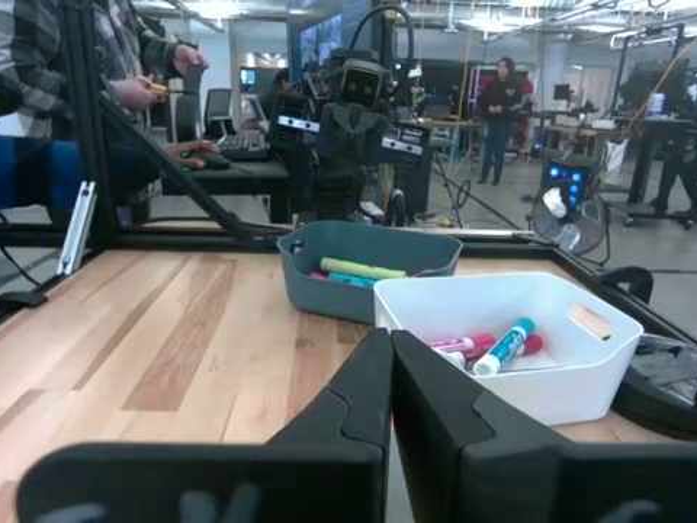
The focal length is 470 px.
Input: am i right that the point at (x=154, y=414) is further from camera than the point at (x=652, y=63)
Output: No
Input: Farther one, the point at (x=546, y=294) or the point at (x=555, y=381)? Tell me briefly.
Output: The more distant is the point at (x=546, y=294).
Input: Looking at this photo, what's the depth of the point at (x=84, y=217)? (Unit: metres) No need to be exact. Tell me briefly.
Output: That's 0.68 meters.
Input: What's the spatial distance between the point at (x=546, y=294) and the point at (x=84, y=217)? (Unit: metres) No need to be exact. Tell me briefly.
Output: Best guess: 0.63 meters.
